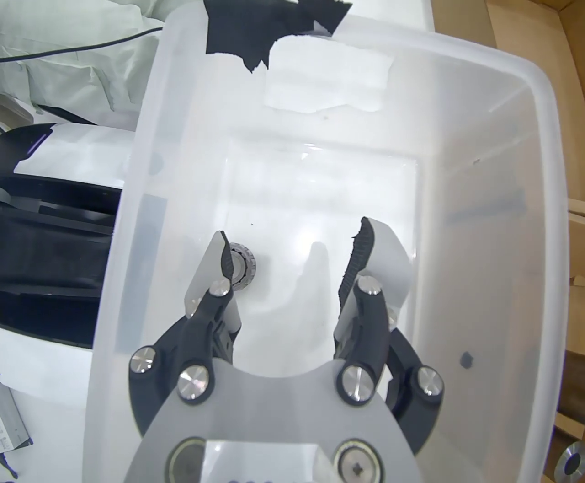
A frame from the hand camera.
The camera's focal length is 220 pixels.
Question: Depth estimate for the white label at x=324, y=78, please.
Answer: The depth is 4.8 in.

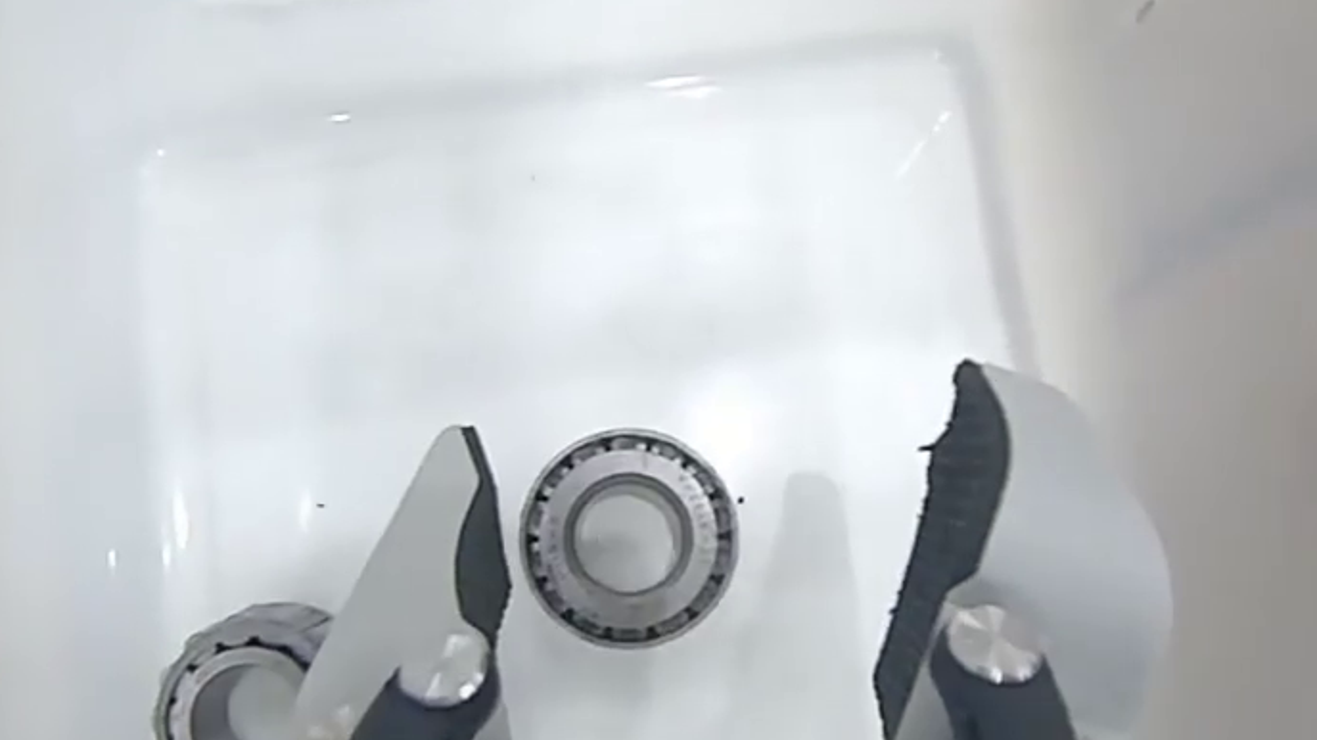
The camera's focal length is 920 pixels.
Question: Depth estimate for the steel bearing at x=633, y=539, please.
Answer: The depth is 6.7 in.

